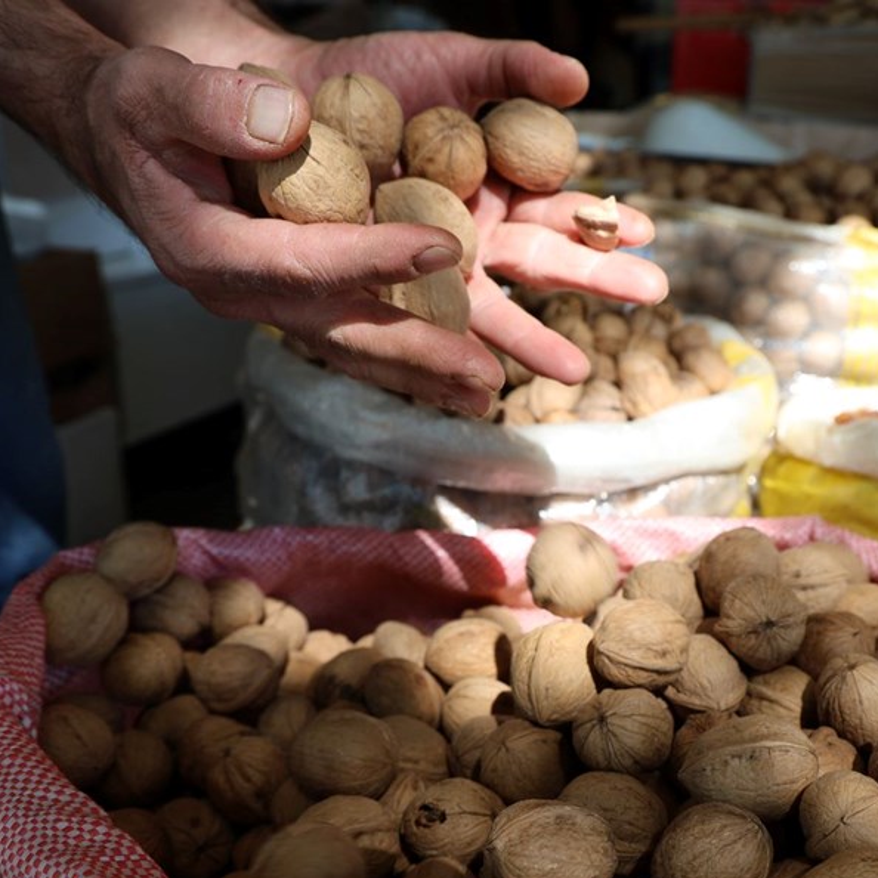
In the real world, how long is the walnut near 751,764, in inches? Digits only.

1.7

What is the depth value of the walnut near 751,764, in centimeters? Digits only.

44.4

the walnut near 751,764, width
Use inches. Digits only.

1.2

